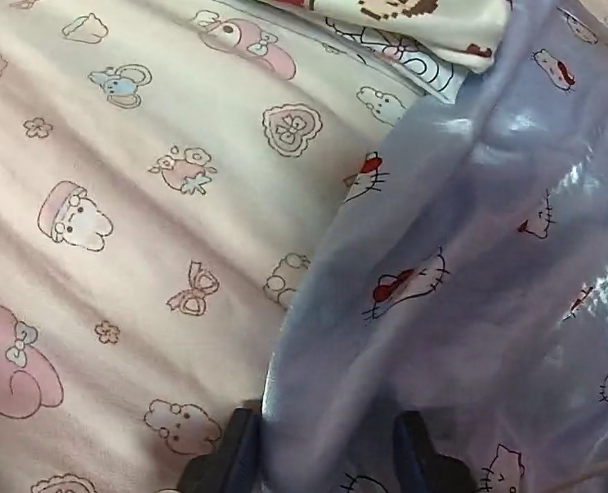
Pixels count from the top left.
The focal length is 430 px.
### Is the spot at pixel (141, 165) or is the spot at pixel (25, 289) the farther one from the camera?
The spot at pixel (141, 165)

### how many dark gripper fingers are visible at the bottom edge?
two

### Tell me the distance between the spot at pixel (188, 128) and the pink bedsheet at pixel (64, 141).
~4 centimeters

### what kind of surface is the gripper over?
layers of printed fabric

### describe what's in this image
A pale pink cartoon-print fabric lies partly under a shiny purple one with a white cat-face print, with more printed fabric at the top and dark gripper fingers at the bottom edge.

